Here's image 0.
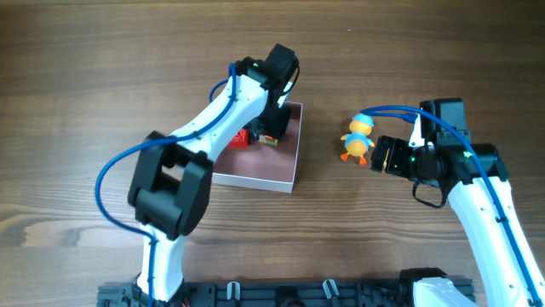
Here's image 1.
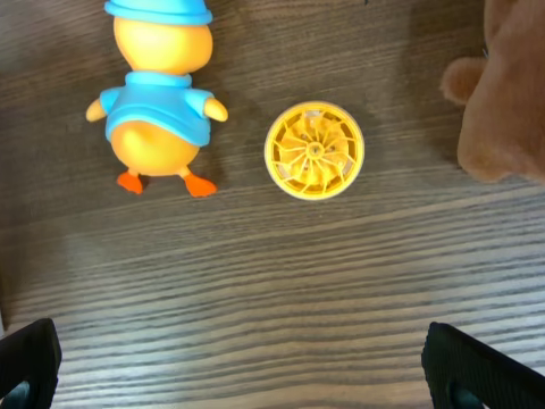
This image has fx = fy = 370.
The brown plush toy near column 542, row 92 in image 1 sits 15.1 centimetres from the camera.
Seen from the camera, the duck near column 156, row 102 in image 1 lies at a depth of 18.1 centimetres.
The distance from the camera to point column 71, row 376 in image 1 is 25.2 centimetres.
